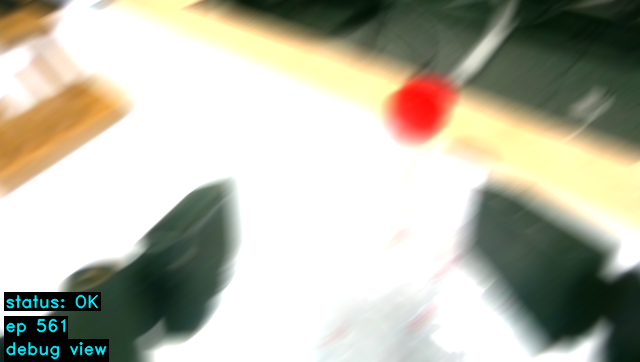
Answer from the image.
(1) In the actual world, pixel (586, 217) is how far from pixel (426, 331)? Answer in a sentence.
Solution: From pixel (586, 217) to pixel (426, 331) it is 14.2cm.
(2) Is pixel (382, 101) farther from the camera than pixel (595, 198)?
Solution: Yes.
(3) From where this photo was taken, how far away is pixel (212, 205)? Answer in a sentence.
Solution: The camera sees pixel (212, 205) at a depth of 7.7cm.
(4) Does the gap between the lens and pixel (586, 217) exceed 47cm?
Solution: No.
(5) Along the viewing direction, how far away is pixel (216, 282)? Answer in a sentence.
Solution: The camera's distance to pixel (216, 282) comes out to 7.9cm.
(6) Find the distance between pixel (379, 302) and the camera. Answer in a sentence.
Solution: The camera sees pixel (379, 302) at a depth of 19.3cm.
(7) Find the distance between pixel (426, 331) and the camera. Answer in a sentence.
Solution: The camera sees pixel (426, 331) at a depth of 18.2cm.
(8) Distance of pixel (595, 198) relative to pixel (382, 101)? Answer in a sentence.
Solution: The straight-line distance between pixel (382, 101) and pixel (595, 198) is 19.4cm.
